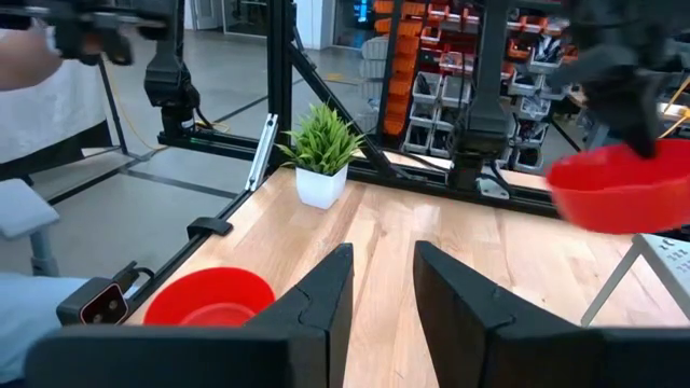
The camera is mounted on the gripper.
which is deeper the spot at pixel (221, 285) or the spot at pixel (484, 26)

spot at pixel (484, 26)

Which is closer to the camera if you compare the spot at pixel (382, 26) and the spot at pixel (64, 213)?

spot at pixel (64, 213)

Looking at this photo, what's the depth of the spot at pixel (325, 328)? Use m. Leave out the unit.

0.058

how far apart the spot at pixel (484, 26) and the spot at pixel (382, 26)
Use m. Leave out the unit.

2.042

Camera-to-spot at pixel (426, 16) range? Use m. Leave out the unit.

2.007

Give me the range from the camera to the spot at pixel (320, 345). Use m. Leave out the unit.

0.051

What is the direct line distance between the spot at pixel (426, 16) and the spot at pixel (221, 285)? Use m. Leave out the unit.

2.067

